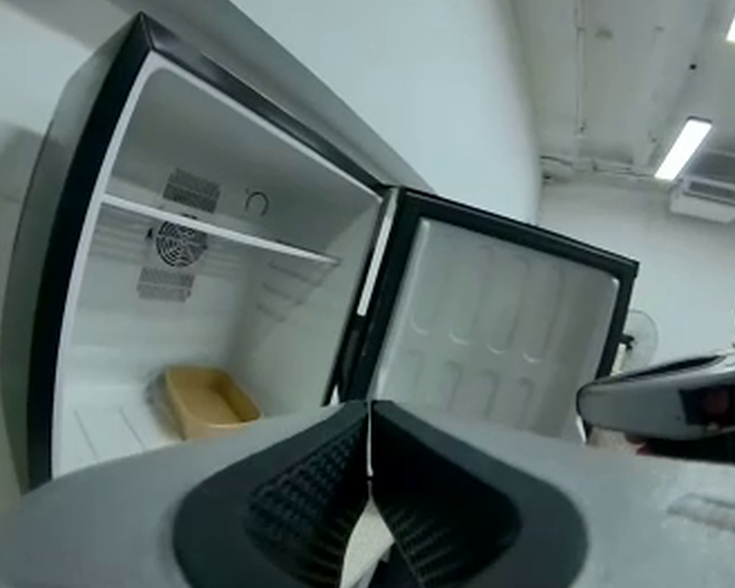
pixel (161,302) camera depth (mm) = 479
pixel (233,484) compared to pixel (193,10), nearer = pixel (233,484)
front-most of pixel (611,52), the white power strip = can't see any white power strip
